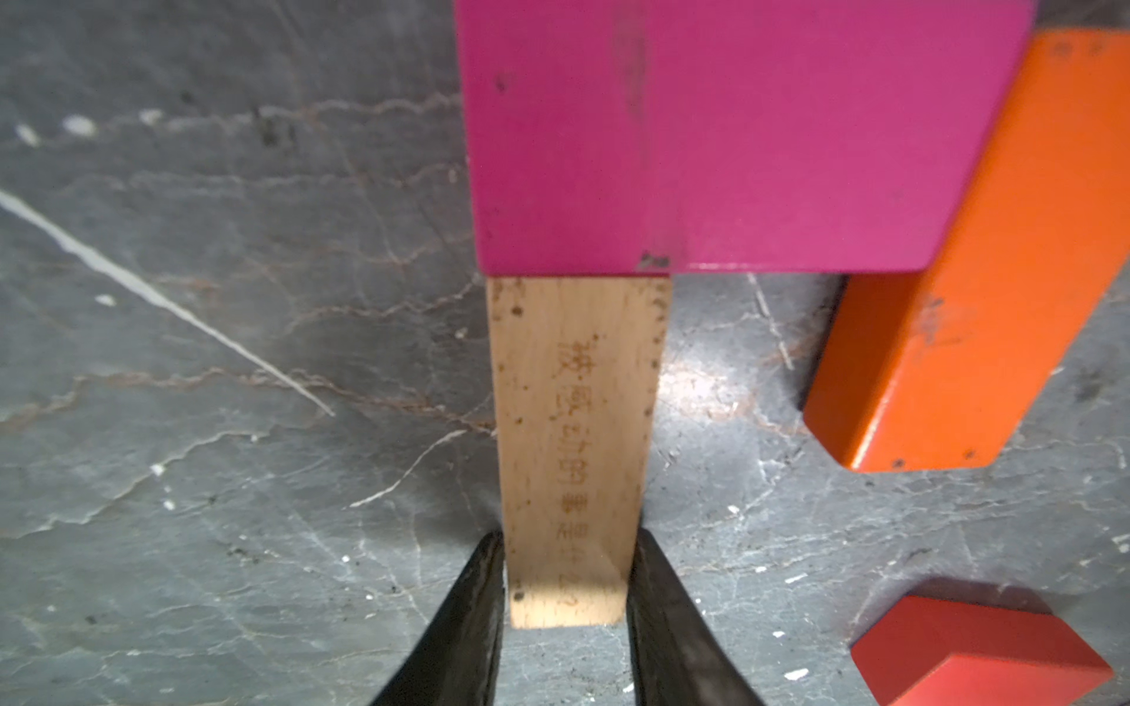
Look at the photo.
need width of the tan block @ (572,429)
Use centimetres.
about 2.4 cm
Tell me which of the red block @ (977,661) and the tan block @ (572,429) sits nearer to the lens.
the tan block
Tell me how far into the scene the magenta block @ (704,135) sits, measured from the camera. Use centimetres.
about 4.4 cm
